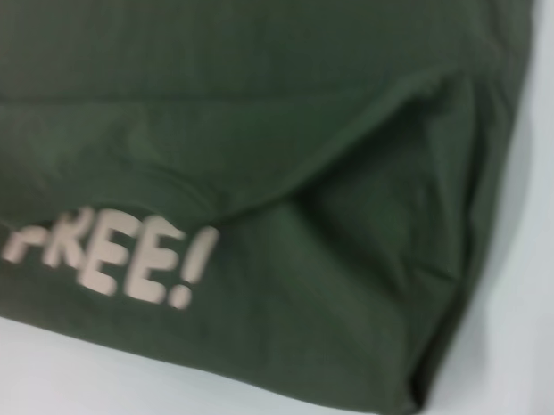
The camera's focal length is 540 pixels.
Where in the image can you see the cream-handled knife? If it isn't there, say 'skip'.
skip
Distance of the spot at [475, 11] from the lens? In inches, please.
11.7in
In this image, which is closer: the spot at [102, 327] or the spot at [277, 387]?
The spot at [277, 387]
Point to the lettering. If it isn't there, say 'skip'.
[111, 260]
